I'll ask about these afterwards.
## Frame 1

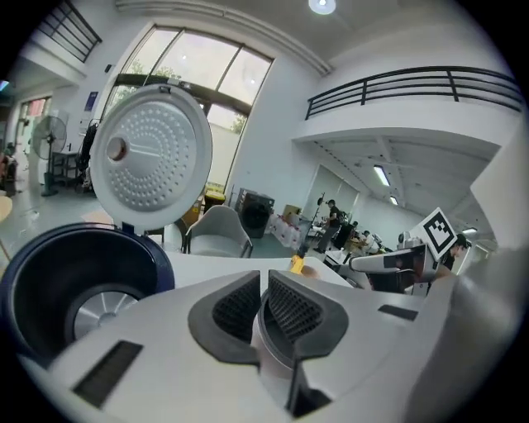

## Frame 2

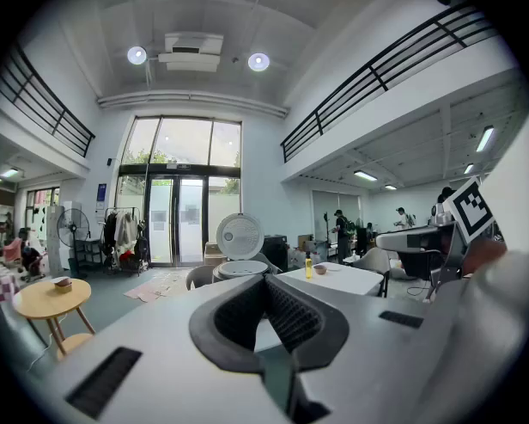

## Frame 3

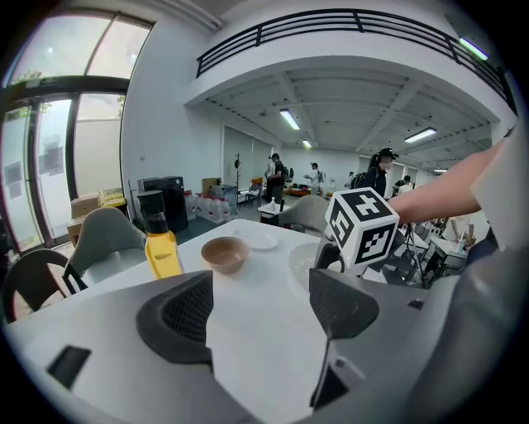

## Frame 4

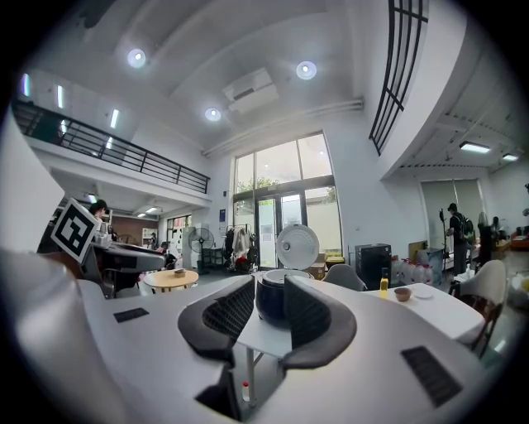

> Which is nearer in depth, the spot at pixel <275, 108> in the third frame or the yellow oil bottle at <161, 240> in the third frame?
The yellow oil bottle at <161, 240> in the third frame
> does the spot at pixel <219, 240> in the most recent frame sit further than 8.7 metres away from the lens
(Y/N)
N
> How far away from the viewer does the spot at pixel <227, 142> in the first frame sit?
About 2.89 metres
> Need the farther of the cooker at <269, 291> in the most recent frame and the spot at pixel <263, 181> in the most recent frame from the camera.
The spot at pixel <263, 181> in the most recent frame
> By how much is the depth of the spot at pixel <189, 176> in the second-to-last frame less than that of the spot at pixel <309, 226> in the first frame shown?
1.02 metres
